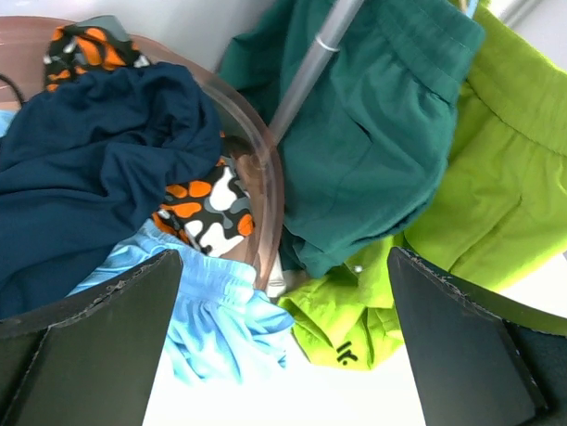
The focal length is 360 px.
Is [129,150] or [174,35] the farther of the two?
[174,35]

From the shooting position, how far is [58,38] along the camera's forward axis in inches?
15.33

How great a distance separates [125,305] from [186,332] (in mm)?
235

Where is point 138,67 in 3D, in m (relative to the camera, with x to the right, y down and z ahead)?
(-0.172, -0.173, 0.427)

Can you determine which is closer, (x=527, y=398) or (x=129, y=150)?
(x=527, y=398)

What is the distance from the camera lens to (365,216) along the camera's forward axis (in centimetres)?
30.3

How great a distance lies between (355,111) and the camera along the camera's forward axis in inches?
11.44

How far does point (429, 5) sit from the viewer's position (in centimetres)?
23.7

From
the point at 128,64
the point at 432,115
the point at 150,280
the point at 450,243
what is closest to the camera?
the point at 150,280

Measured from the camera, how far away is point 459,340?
0.293 feet

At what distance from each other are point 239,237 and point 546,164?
292 mm

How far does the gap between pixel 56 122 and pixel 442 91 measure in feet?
1.157

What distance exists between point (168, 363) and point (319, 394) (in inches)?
8.44

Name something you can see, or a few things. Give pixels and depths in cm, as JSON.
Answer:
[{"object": "light blue shorts", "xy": [220, 314], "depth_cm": 31.4}, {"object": "brown bowl", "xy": [267, 184], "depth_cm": 43.4}]

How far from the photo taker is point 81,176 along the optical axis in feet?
1.183

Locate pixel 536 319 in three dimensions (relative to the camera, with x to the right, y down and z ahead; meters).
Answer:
(0.053, 0.022, 0.075)

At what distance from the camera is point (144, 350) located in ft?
0.368

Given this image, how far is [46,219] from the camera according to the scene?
317mm
